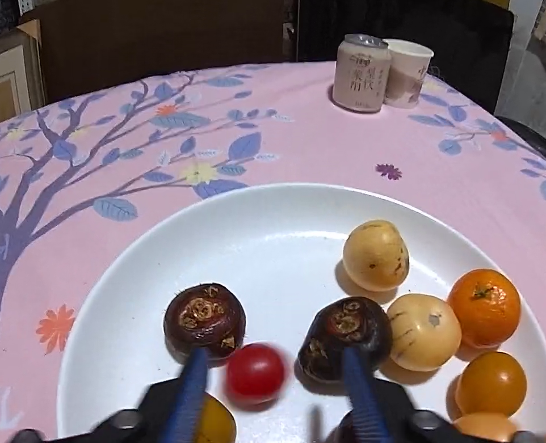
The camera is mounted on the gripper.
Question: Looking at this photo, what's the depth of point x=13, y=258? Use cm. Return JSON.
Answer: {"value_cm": 21.8}

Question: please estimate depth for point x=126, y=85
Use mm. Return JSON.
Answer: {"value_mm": 453}

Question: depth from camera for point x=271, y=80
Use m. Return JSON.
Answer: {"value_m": 0.462}

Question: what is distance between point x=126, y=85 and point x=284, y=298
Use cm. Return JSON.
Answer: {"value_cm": 41.7}

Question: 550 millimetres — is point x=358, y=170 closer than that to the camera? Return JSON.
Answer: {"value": true}

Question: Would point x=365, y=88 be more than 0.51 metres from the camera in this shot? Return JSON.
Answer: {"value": false}

